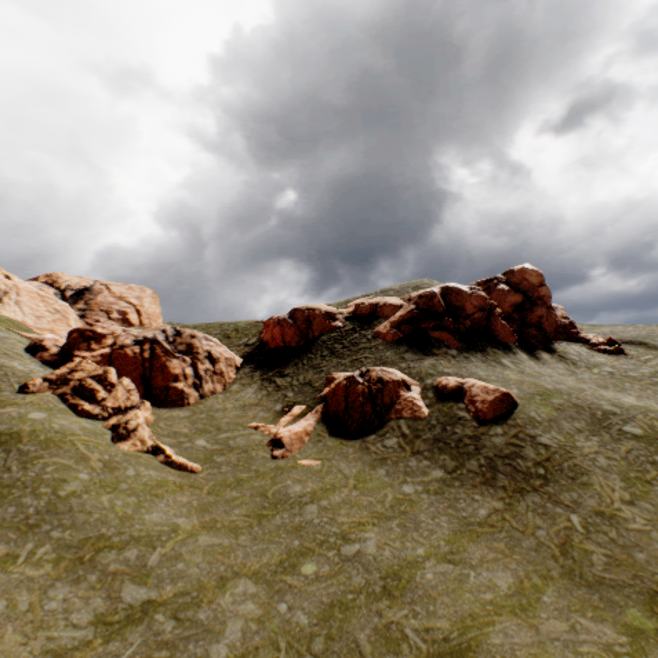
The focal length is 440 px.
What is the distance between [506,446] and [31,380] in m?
26.2

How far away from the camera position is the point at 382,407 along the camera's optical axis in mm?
28086

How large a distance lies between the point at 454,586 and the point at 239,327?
39190 millimetres

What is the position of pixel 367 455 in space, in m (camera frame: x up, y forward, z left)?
(-6.92, 24.82, -2.25)

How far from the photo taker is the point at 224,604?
51.8ft

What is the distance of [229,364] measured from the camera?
3785 cm

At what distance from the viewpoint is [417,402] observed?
90.7ft

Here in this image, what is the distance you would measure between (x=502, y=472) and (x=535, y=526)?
3.38 m

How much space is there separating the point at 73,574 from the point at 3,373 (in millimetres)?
16592

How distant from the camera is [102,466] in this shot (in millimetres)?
21595

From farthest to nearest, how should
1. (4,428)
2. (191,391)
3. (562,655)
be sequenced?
(191,391)
(4,428)
(562,655)

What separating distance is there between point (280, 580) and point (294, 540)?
82.8 inches

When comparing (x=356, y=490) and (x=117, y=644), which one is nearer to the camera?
(x=117, y=644)

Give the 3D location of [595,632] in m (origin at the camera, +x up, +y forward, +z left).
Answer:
(-9.50, 13.99, -8.42)

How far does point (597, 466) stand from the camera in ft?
70.1

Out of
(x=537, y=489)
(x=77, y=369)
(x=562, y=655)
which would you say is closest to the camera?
(x=562, y=655)

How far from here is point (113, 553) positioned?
17289 millimetres

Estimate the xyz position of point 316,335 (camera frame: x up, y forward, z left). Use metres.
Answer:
(-0.54, 40.32, 0.93)

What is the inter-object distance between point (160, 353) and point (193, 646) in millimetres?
22780

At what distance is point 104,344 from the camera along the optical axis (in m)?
34.2

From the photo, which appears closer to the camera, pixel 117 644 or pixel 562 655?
pixel 562 655

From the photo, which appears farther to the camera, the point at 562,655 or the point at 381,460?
the point at 381,460

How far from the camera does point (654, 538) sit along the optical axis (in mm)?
17473
